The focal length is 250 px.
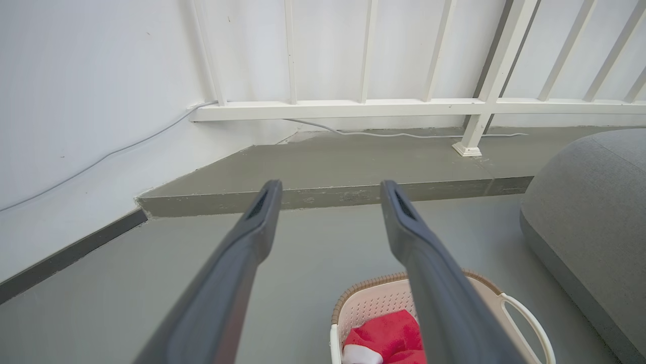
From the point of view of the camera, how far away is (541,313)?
48.6 centimetres

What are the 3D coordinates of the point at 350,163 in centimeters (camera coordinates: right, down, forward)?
(9.0, -3.5, 79.5)

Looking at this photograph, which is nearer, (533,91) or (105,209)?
(105,209)

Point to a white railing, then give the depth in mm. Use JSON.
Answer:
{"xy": [354, 106], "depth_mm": 694}

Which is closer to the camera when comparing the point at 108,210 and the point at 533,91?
the point at 108,210

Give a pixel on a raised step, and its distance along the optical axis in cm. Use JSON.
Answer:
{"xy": [327, 169], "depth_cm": 76.5}

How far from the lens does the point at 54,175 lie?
486 mm

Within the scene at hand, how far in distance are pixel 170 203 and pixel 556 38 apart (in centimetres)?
136.0

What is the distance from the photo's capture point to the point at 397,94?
936 millimetres

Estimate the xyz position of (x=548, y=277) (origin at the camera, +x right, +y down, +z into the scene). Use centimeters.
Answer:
(52.9, 24.3, 55.1)

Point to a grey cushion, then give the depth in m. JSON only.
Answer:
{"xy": [591, 212], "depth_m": 0.421}

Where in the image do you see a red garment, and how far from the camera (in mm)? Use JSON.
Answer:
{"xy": [388, 333], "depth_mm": 394}

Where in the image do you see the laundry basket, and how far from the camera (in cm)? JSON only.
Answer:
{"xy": [363, 287], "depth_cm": 39.4}

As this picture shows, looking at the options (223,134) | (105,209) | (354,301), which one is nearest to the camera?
(354,301)

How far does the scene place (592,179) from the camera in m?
0.425

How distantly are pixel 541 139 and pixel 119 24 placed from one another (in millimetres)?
1382

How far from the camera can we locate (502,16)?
0.774 meters

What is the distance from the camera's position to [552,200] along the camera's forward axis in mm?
499

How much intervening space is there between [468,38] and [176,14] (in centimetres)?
90.6

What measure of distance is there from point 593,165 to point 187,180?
930mm

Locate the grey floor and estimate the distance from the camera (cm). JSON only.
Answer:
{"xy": [126, 263], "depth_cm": 57.5}

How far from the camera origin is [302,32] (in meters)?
0.768

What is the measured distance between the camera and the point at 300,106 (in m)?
0.682
